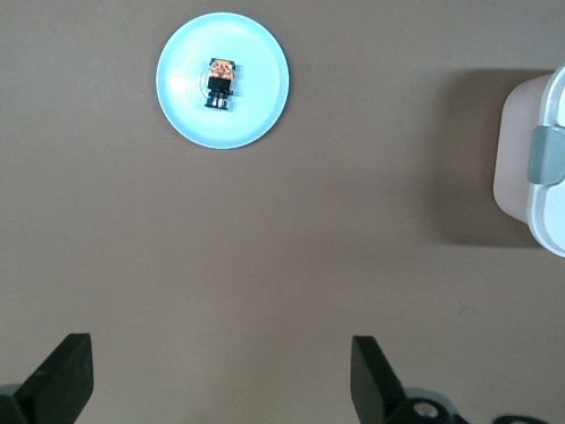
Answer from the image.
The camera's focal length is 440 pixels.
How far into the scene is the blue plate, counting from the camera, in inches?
Roughly 24.8in.
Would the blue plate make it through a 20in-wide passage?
Yep.
